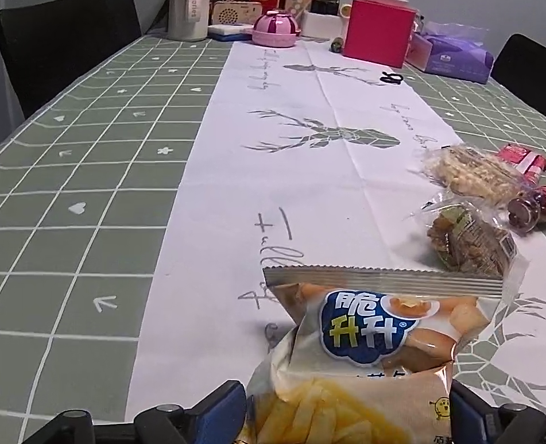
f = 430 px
1. Which is nearest the camera out of the white deer runner @ (x=339, y=131) and pixel (x=115, y=214)?
Pixel (x=115, y=214)
2. Determine whether pixel (x=132, y=105) is located at a distance greater than 9.1in from the camera. Yes or no?
Yes
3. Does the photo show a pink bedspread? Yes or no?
No
4. From this vantage point, how far off is pixel (x=8, y=114)?
44.3in
5. Find a pink box. Give the pixel, then the depth in inches.
(x=378, y=33), 29.0in
6. Depth reading at the purple tissue pack?
29.1in
